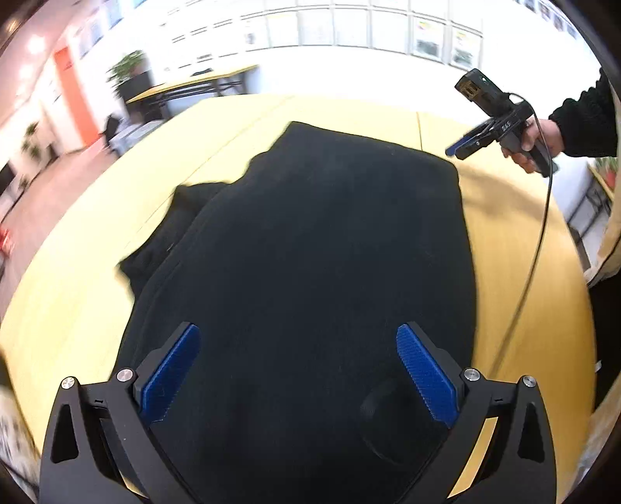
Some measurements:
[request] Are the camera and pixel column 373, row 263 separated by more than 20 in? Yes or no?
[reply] no
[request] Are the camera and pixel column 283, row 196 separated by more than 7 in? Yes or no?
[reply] yes
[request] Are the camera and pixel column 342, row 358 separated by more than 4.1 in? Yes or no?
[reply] yes
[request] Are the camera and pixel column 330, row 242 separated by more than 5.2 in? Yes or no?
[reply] yes
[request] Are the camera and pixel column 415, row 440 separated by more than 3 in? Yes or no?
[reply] yes
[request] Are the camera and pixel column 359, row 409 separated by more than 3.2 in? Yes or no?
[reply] yes
